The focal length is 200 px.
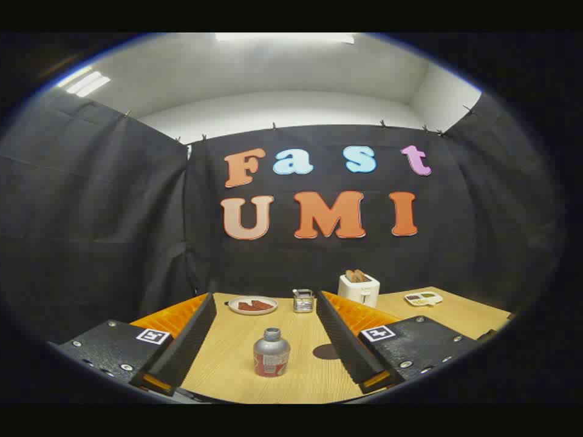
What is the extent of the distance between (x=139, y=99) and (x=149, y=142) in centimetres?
128.4

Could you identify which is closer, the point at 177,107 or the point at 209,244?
the point at 209,244

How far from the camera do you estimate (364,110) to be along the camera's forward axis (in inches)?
54.88

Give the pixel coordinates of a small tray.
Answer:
(422, 298)

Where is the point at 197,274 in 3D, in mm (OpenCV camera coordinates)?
(-577, 398, 1090)

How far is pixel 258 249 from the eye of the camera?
106.9 cm

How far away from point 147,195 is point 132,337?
1.174 m

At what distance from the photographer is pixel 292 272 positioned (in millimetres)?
1003

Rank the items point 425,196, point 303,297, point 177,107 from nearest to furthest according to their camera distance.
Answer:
point 303,297 → point 425,196 → point 177,107

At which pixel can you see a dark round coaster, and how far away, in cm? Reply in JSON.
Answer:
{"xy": [326, 351], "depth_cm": 41.8}

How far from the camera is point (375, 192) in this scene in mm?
983

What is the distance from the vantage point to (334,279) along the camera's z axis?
0.946 meters

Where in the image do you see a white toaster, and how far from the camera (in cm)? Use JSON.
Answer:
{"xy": [358, 288], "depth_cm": 61.9}

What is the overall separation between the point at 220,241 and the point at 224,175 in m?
0.492

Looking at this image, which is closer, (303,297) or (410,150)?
(303,297)

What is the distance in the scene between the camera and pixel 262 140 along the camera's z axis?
1.207m

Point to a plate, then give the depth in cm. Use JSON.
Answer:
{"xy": [253, 304], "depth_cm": 77.4}

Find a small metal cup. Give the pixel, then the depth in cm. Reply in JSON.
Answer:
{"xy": [303, 300], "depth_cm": 70.8}

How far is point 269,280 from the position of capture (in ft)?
3.359

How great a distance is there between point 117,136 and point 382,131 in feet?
5.191

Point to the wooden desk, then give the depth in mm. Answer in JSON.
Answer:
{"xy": [242, 363], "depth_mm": 356}

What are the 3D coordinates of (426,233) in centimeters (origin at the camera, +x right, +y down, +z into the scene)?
(72.1, 7.7, 87.6)

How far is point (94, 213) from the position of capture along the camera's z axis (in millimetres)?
578
